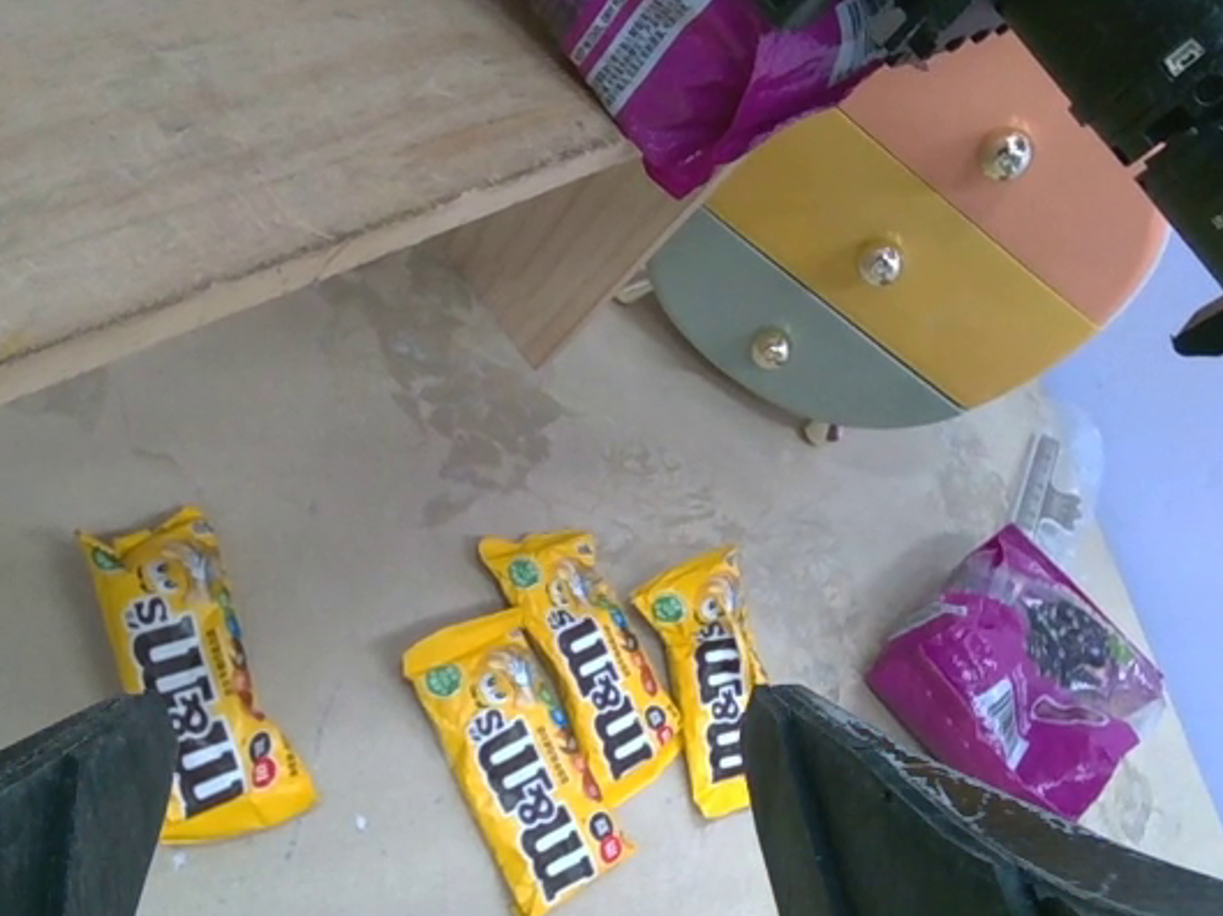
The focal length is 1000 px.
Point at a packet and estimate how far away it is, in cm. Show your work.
Position in the image: (241, 789)
Edges: (159, 525), (243, 833)
Apparent size = √((243 − 159)² + (833 − 525)²) = 319 px
Actual size ≈ 11.9 cm
Depth = focal length × actual size ÷ apparent size = 1000 × 11.9 ÷ 319 = 37.3 cm
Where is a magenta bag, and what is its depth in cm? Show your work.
Position in the image: (1011, 674)
Edges: (937, 602), (1112, 777)
Apparent size = √((1112 − 937)² + (777 − 602)²) = 247 px
Actual size ≈ 12.7 cm
Depth = focal length × actual size ÷ apparent size = 1000 × 12.7 ÷ 247 = 51.4 cm
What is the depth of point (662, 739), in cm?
46.0
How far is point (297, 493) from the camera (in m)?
0.44
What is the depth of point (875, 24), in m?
0.26
